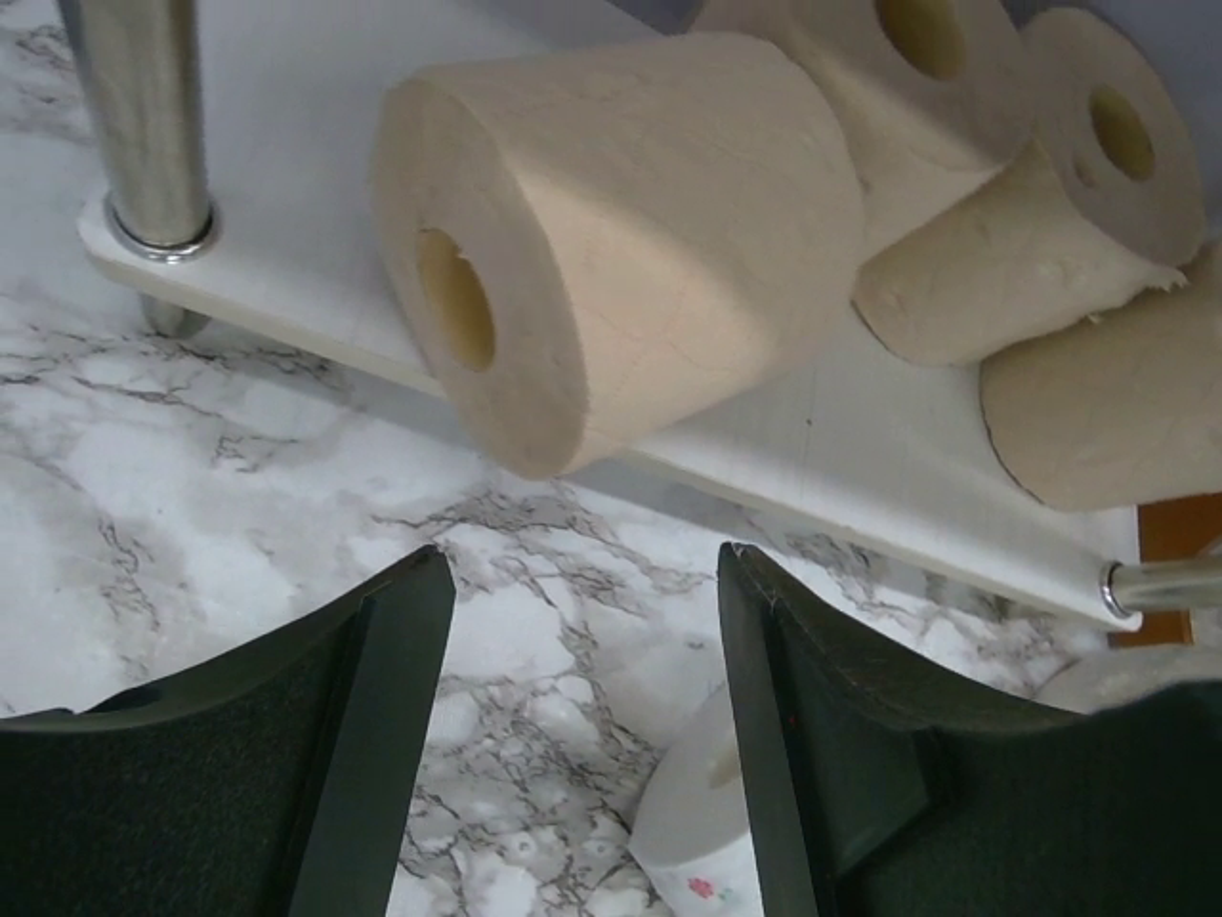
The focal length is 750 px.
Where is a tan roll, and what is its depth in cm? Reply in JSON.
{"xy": [621, 228], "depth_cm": 17.1}
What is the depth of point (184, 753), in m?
0.058
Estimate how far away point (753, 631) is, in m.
0.114
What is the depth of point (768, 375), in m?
0.234
